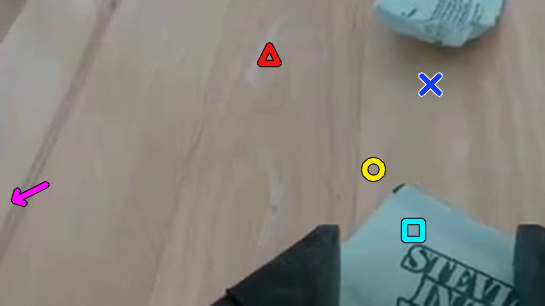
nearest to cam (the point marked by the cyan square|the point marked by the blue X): the point marked by the cyan square
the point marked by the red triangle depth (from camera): 17.7 cm
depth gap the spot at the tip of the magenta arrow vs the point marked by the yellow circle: 3.8 cm
